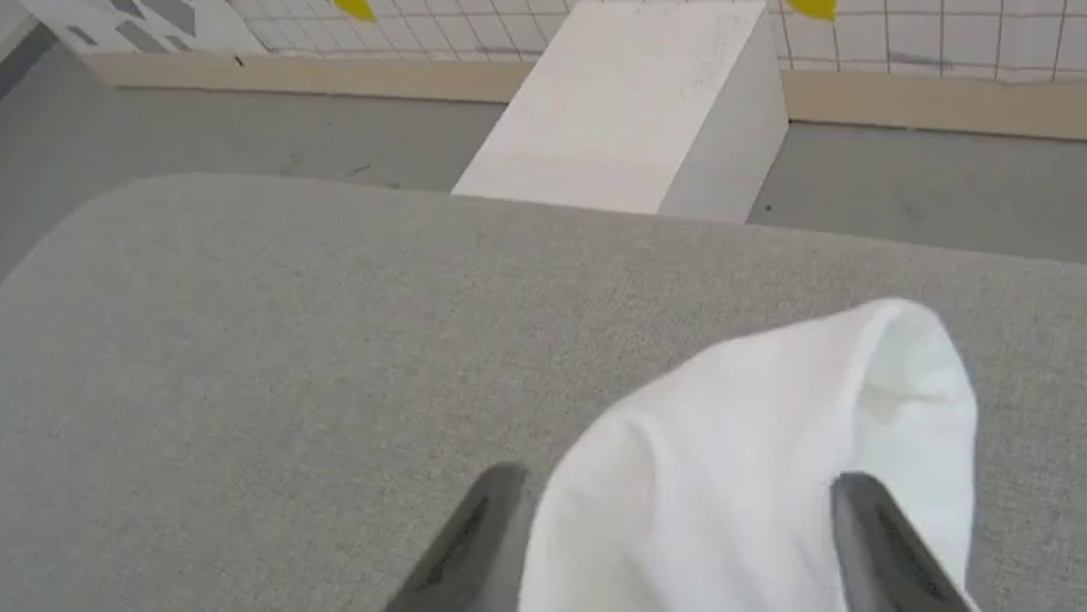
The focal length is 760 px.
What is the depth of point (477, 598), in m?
0.083
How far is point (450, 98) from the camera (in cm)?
105.7
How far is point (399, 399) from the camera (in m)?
0.293
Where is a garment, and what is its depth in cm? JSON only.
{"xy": [710, 467], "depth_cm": 11.1}
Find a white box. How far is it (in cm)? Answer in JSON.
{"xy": [642, 125], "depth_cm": 69.1}
